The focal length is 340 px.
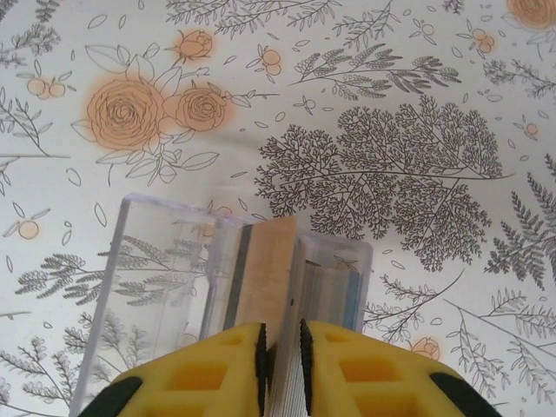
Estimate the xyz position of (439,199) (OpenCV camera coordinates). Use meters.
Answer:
(0.096, -0.005, 0.204)

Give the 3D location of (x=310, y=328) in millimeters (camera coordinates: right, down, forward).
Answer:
(7, 30, 83)

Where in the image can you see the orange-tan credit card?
[268,265]

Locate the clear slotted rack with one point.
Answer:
(161, 278)

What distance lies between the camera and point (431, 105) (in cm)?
21.3

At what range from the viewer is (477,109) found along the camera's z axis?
21.7cm

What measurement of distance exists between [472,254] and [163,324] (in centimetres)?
18.0

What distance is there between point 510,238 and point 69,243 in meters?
0.252

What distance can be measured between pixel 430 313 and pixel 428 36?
0.176 m

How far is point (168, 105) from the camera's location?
190mm

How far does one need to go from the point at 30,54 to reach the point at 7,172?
0.219ft

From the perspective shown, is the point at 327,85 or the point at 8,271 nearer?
the point at 8,271

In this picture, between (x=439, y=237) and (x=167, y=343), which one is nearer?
(x=167, y=343)

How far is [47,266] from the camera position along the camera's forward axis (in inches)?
6.67

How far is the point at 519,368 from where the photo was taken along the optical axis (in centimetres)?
19.6

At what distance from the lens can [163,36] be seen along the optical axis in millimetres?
196

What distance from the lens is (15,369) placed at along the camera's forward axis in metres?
0.161

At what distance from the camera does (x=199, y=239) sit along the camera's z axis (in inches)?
7.15
